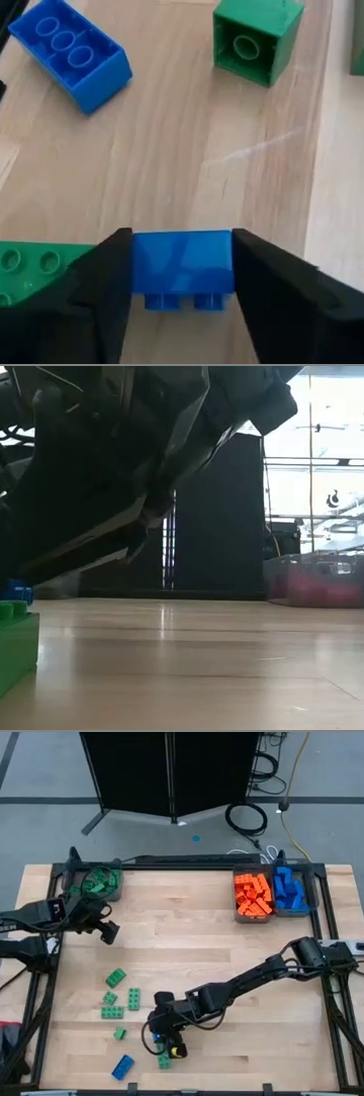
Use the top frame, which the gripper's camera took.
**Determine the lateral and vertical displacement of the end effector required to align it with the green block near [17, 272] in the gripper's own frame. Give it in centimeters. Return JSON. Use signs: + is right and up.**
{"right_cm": -6.2, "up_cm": -1.8}

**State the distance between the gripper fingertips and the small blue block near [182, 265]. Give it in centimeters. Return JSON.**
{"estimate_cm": 1.3}

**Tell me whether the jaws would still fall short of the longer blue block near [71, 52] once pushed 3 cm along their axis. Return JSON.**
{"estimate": true}

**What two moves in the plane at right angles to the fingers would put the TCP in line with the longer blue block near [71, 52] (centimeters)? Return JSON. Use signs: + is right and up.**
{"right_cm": -5.1, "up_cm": 5.9}

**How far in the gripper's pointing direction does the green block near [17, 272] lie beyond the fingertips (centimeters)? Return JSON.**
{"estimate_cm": 0.5}

